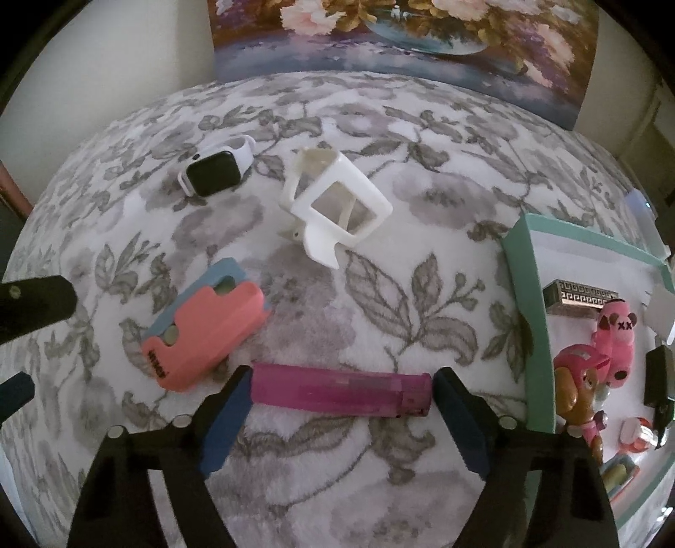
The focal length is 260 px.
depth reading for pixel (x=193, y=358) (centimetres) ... 10
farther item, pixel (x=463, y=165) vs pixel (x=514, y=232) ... pixel (x=463, y=165)
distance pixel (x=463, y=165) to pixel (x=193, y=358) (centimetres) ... 22
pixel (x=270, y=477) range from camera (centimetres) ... 10
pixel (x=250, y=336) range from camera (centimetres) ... 12
